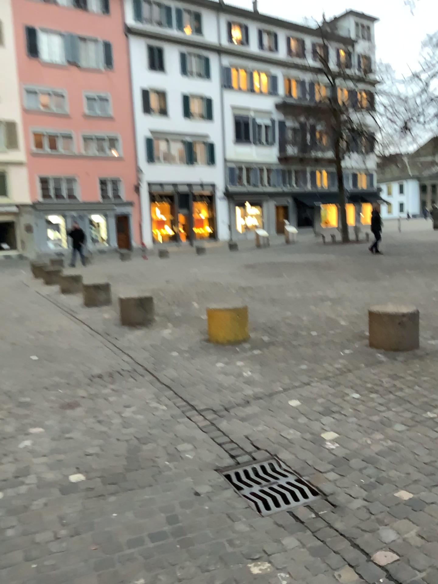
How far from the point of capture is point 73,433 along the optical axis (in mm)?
3236

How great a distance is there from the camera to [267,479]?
264cm

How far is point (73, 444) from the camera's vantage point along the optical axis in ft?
10.1

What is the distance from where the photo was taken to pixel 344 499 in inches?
94.3

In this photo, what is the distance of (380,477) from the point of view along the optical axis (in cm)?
256

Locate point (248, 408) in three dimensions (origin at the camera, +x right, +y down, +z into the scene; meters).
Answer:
(0.23, 0.91, 3.61)

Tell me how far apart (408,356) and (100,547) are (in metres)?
3.34

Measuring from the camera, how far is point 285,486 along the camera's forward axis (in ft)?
8.40

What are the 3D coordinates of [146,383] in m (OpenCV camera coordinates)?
(-0.63, 0.86, 4.28)

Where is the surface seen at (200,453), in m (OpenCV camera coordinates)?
(-0.10, 1.02, 2.94)

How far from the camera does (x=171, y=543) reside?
2092mm

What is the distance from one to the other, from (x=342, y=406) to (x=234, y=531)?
1.59m

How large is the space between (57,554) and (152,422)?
141cm

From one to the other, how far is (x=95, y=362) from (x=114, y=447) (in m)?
1.94

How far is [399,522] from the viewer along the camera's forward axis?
7.11 feet

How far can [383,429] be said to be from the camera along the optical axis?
10.2 ft
